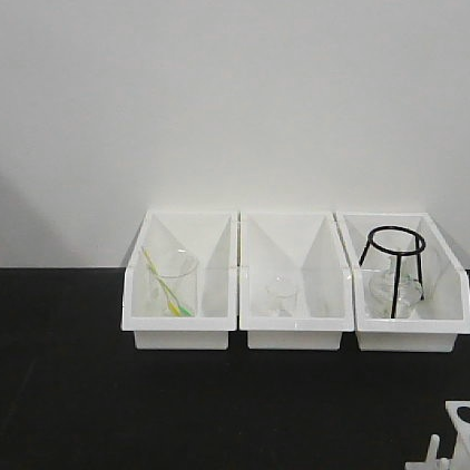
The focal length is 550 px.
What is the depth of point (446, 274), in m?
0.80
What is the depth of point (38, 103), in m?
0.85
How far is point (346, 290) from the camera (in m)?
0.75
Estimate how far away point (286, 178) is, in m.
0.90
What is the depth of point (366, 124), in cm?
85.5
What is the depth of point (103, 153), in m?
0.88
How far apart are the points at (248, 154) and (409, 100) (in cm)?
26.2
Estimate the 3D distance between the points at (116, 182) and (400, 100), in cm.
47.0
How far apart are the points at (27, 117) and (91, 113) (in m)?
0.10
